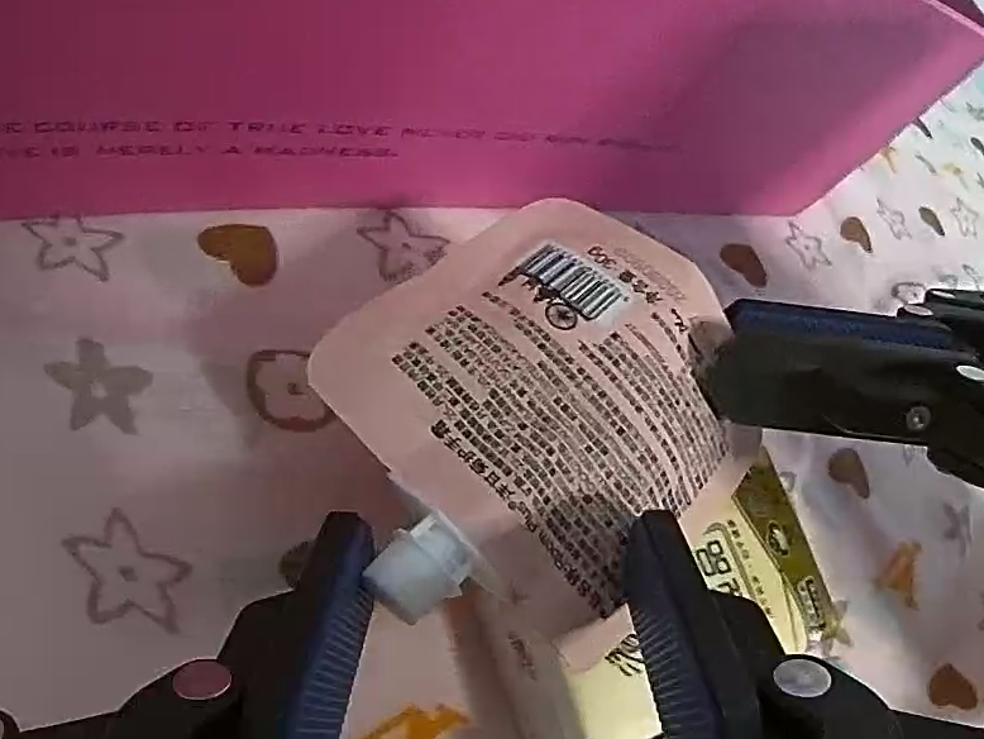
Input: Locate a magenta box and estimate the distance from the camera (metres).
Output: 373,38, 0.138 m
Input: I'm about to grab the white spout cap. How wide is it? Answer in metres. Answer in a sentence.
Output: Measured across, the white spout cap comes to 0.016 m.
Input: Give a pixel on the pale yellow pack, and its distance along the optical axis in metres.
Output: 588,690, 0.125 m
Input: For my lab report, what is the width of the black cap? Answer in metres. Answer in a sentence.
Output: This photo doesn't show any black cap.
